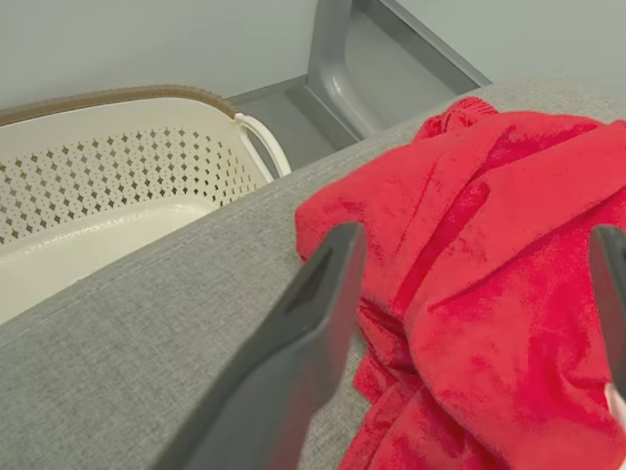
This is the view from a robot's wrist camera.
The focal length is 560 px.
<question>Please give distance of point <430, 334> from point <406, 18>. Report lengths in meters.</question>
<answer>0.804 meters</answer>
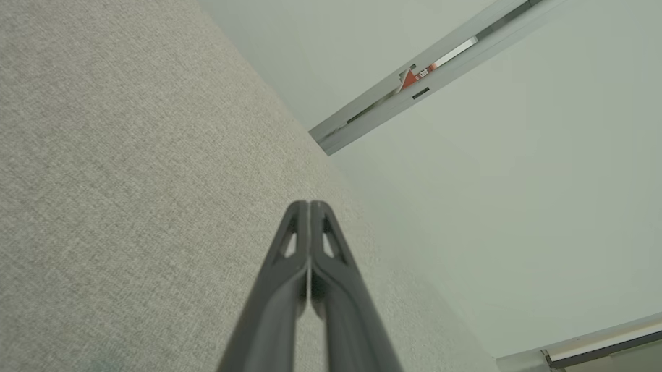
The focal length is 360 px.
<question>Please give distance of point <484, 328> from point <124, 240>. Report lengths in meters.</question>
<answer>1.174 meters</answer>
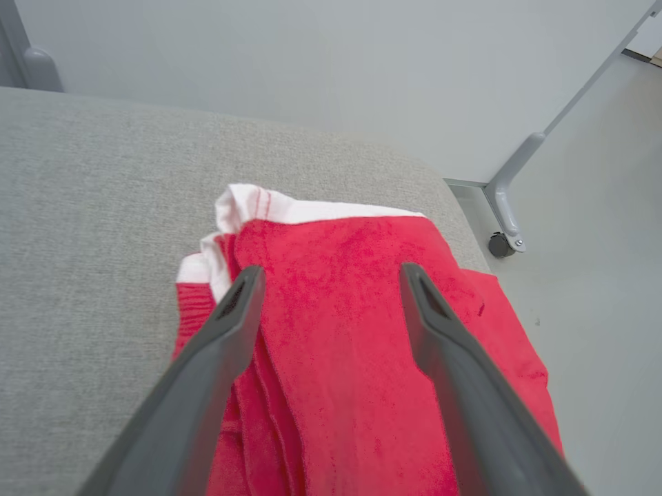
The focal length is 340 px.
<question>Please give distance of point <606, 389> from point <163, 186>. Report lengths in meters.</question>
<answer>0.911 meters</answer>
